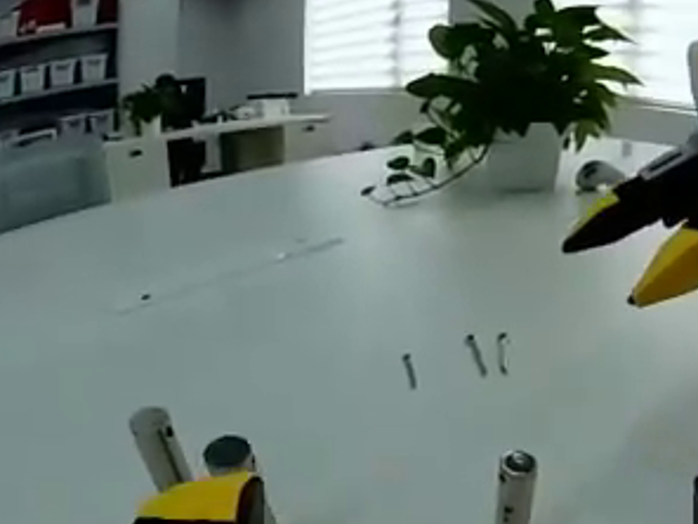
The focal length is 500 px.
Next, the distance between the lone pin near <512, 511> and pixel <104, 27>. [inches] Close to 219.3 inches.
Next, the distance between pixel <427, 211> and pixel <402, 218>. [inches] Close to 2.4 inches.
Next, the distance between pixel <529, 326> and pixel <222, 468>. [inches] Close to 11.3 inches.
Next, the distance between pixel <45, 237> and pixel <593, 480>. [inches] Close to 35.0 inches.
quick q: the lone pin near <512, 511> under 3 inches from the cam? No.
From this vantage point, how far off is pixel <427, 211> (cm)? It's about 75.2 centimetres away.
